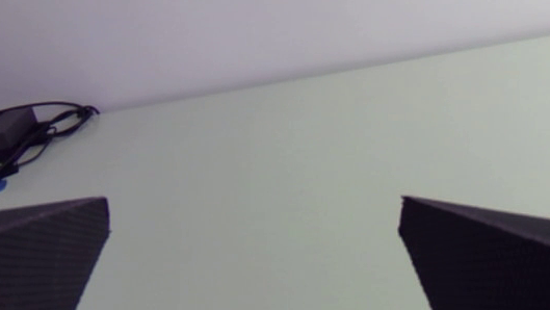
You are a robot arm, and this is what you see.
> How far back from the lens is the surface at (42, 136), in millimeters? Roughly is fine. Don't use digits.
Seven hundred sixty-one millimetres.
> Depth estimate for the surface at (81, 257), please. Measure in millimeters. Roughly is fine. Don't use digits.
Ninety-three millimetres.
> What distance separates the surface at (350, 129) from the camera, in millimeters? Roughly is fine. Don't use digits.
Five hundred eighty-six millimetres.
> Give an estimate of the distance between the surface at (388, 101) and the surface at (216, 122). Measure in millimeters. Roughly is fine. Don't use digits.
Two hundred fifty millimetres.
> depth from camera for the surface at (388, 101)
Measure in millimeters. Roughly is fine. Don't use digits.
Six hundred thirty-two millimetres.
> what is distance of the surface at (31, 67) to the camera
Measure in millimeters. Roughly is fine. Don't use digits.
Eight hundred thirteen millimetres.
